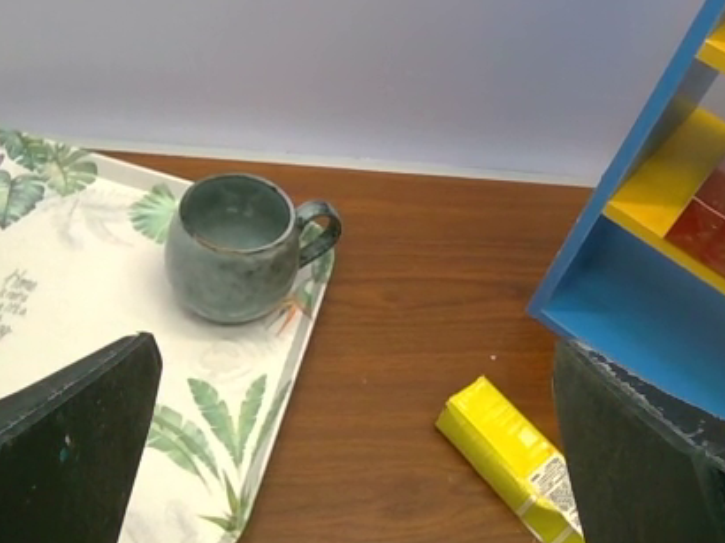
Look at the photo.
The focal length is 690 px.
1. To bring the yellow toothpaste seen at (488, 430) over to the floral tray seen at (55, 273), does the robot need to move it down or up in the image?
up
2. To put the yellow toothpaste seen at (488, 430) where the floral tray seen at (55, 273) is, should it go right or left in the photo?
left
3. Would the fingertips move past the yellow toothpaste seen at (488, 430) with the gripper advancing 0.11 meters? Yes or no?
no
